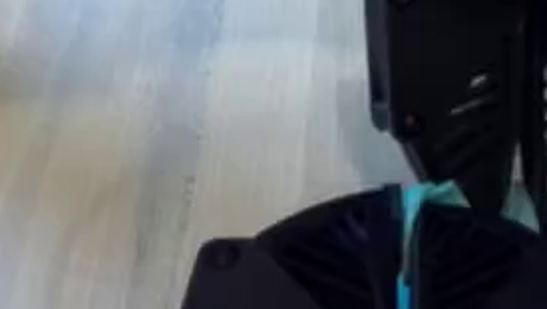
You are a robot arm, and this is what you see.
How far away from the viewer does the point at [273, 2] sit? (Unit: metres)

~0.359m

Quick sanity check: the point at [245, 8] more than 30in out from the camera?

Nope

